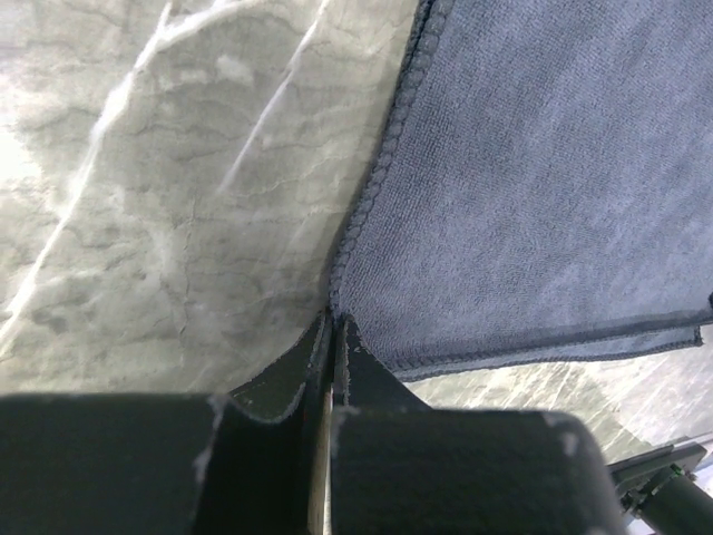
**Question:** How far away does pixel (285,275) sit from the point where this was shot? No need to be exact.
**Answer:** Looks like 0.14 m.

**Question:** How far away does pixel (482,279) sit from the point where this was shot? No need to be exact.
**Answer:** Looks like 0.18 m.

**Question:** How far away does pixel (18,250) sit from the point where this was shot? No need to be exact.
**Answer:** Looks like 0.10 m.

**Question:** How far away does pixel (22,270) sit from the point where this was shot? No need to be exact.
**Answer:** Looks like 0.10 m.

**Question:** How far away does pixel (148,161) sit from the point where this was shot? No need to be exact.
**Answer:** Looks like 0.10 m.

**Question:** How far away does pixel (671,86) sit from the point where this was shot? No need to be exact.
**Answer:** Looks like 0.17 m.

